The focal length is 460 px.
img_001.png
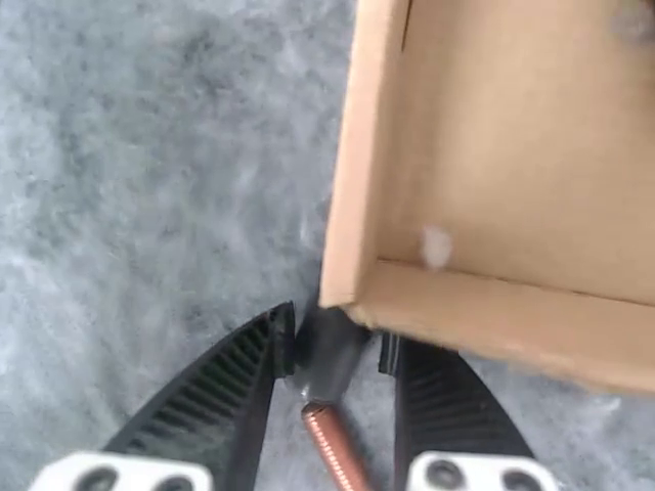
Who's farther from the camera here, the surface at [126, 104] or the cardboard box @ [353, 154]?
the surface at [126, 104]
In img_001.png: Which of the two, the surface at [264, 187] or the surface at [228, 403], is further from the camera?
the surface at [264, 187]
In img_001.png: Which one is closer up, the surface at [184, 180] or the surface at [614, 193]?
the surface at [614, 193]
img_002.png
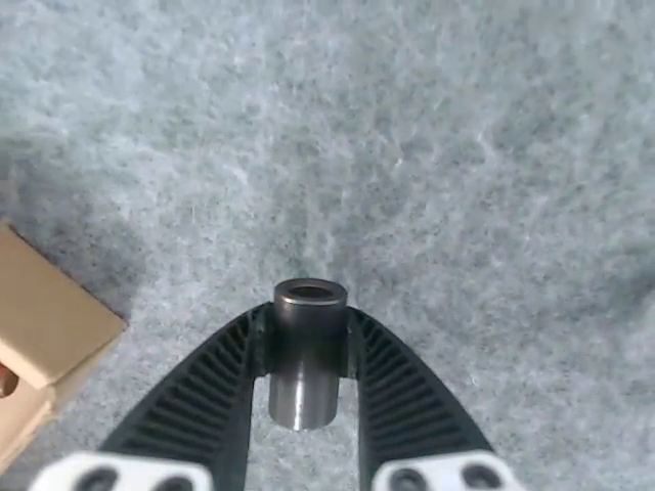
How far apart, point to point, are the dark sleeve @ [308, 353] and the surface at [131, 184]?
7.5 cm
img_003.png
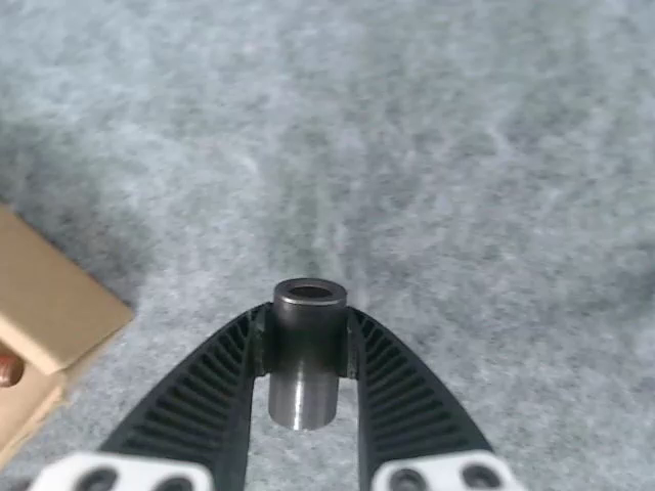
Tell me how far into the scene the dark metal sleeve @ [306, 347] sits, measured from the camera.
11.4 cm
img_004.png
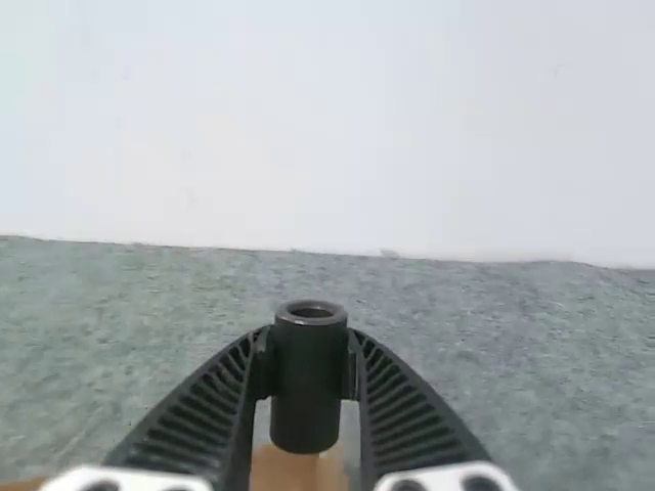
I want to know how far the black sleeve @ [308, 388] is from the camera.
11.8 cm
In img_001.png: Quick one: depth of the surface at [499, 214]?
12.2 cm
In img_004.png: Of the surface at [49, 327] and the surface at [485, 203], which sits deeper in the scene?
the surface at [485, 203]
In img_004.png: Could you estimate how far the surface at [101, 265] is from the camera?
37.4 cm
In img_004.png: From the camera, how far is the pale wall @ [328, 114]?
36.9 cm
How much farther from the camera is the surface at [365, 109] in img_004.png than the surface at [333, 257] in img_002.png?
22.6 cm
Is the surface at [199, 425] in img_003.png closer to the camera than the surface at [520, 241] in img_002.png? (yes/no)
yes
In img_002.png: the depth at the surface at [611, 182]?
12.5 cm
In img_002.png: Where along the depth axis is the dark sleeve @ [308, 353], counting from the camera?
11.5 cm
